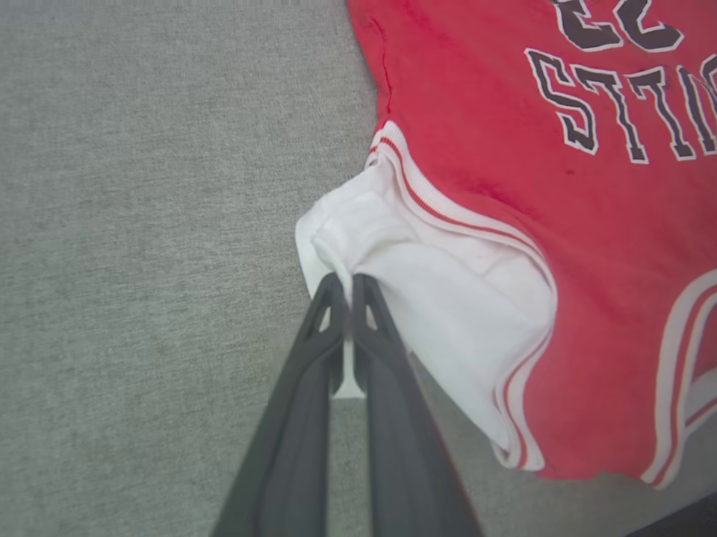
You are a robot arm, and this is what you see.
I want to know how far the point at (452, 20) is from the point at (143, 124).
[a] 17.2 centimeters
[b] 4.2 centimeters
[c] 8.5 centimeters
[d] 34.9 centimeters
a

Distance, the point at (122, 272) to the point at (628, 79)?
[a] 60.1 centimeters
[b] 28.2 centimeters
b

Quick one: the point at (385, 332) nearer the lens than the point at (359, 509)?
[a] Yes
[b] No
a

